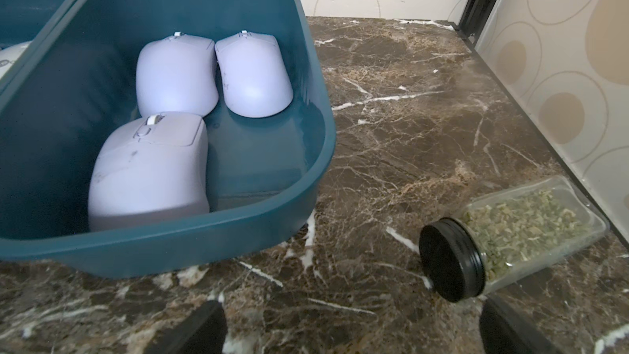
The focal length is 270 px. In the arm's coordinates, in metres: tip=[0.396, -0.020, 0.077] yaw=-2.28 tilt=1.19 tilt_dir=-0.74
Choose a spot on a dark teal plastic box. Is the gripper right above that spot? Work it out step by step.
Dark teal plastic box: pixel (46, 126)
Spot straight below the gripper: (342, 347)
Gap right in the picture ≈ -0.170 m
Gap up in the picture ≈ 0.082 m
Picture right, in the arm's axes = (cos(yaw), sin(yaw)) = (cos(-2.28), sin(-2.28)) = (-0.651, -0.759)
Picture up, in the arm's axes = (-sin(yaw), cos(yaw)) = (0.759, -0.651)
Move = gap right * picture right + gap up * picture up = -0.170 * (-0.651, -0.759) + 0.082 * (0.759, -0.651) = (0.173, 0.076) m
Target = tip + move = (0.396, -0.020) + (0.173, 0.076) = (0.569, 0.056) m
Distance to move = sqrt(0.173^2 + 0.076^2) = 0.189 m
Lined up (within 0.02 m)? 0.189 >= 0.02, so no
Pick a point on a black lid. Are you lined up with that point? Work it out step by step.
Black lid: pixel (451, 258)
Spot straight below the gripper: (342, 347)
Gap right in the picture ≈ 0.054 m
Gap up in the picture ≈ 0.033 m
Picture right, in the arm's axes = (cos(yaw), sin(yaw)) = (cos(-2.28), sin(-2.28)) = (-0.651, -0.759)
Picture up, in the arm's axes = (-sin(yaw), cos(yaw)) = (0.759, -0.651)
Move = gap right * picture right + gap up * picture up = 0.054 * (-0.651, -0.759) + 0.033 * (0.759, -0.651) = (-0.010, -0.062) m
Target = tip + move = (0.396, -0.020) + (-0.010, -0.062) = (0.386, -0.082) m
Distance to move = sqrt((-0.010)^2 + (-0.062)^2) = 0.063 m
Lined up (within 0.02 m)? 0.063 >= 0.02, so no
